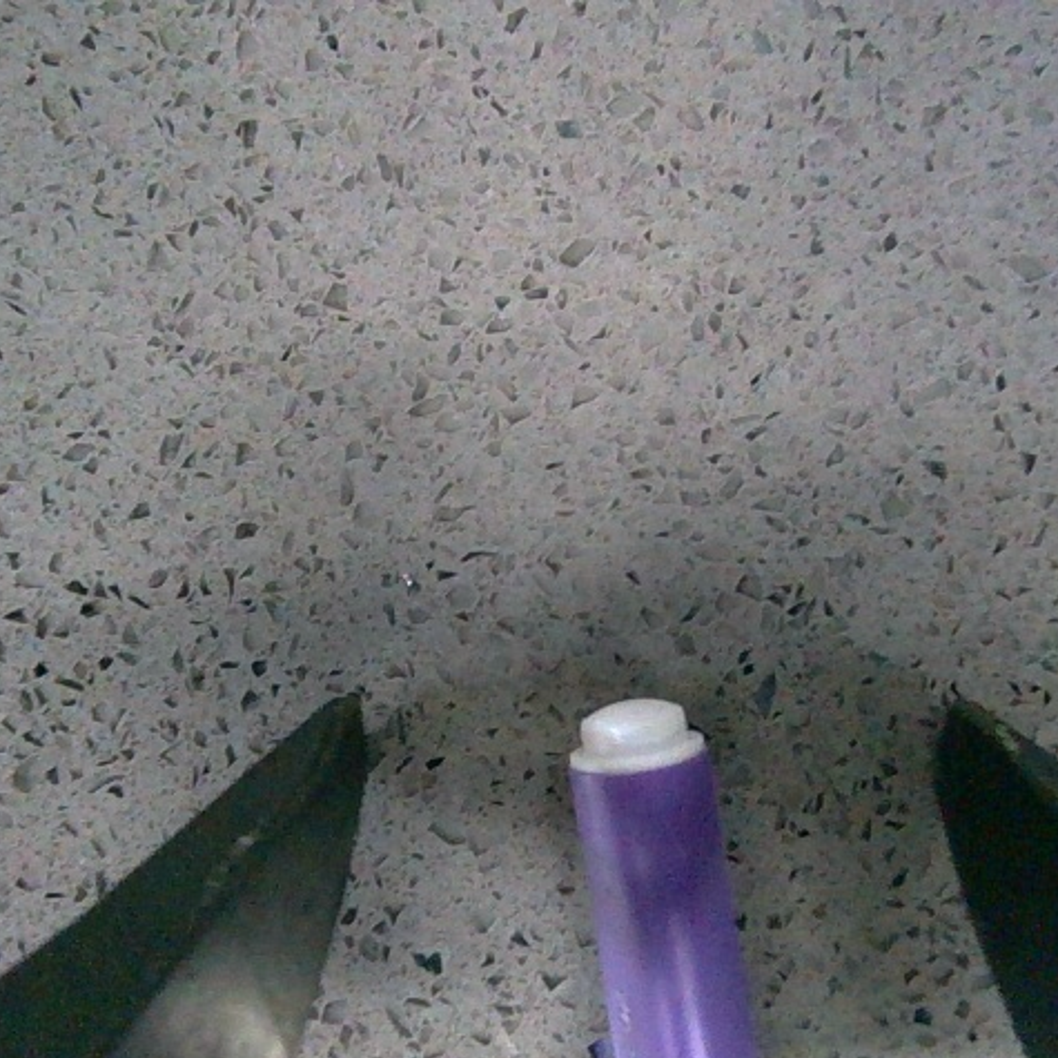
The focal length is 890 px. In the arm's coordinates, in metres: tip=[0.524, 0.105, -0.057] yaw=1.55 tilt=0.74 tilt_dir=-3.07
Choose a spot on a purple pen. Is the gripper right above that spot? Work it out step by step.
Purple pen: at (640, 769)
Spot straight below the gripper: (637, 734)
Offset right in the image ≈ 0.000 m
Offset up in the image ≈ -0.004 m
Image right, in the arm's axes = (cos(yaw), sin(yaw)) = (cos(1.55), sin(1.55)) = (0.021, 1.000)
Image up, in the arm's axes = (-sin(yaw), cos(yaw)) = (-1.000, 0.021)
Move = offset right × image right + offset up × image up = 0.000 × (0.021, 1.000) + (-0.004) × (-1.000, 0.021) = (0.004, 0.000) m
Target = tip + move = (0.524, 0.105) + (0.004, 0.000) = (0.528, 0.105) m
Distance to move = √(0.004² + 0.000²) = 0.004 m
Lined up (within 0.02 m)? 0.004 < 0.02, so yes
